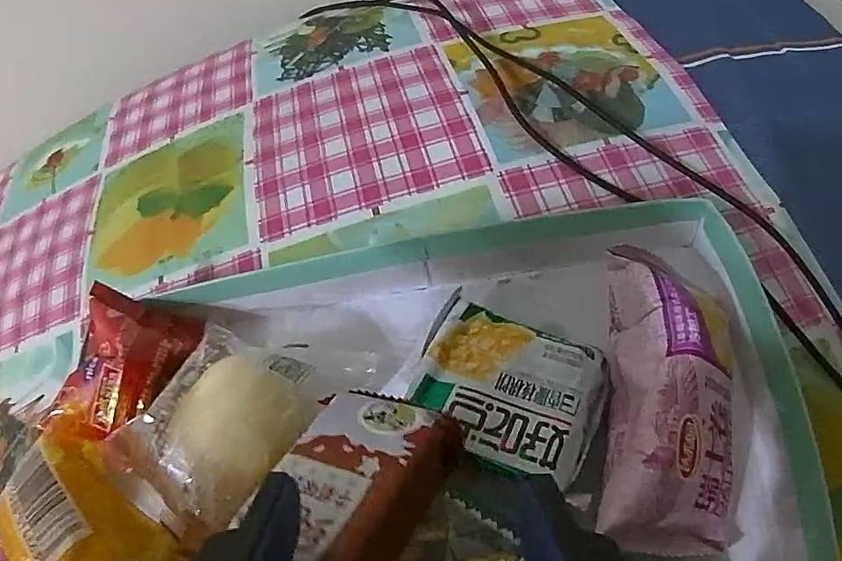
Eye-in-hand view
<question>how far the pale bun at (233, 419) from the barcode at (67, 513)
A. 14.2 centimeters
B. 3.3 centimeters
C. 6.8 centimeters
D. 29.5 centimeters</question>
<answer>C. 6.8 centimeters</answer>
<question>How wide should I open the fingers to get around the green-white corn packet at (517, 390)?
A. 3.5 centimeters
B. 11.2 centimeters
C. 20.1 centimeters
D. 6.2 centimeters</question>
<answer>D. 6.2 centimeters</answer>
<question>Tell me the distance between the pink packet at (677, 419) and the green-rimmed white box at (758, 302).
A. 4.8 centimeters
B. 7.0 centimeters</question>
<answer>B. 7.0 centimeters</answer>
